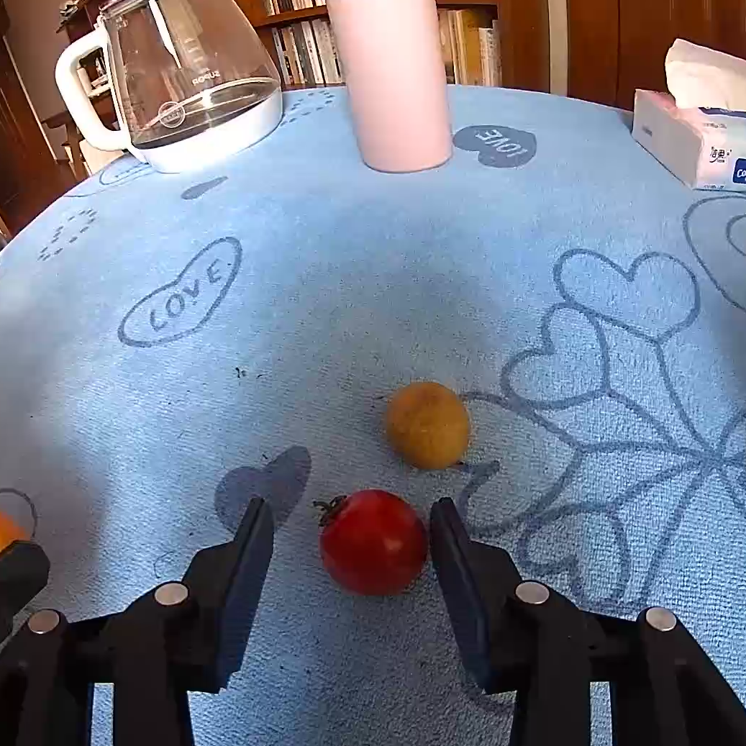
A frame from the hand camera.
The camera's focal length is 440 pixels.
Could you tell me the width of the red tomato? Around 2.9 cm across.
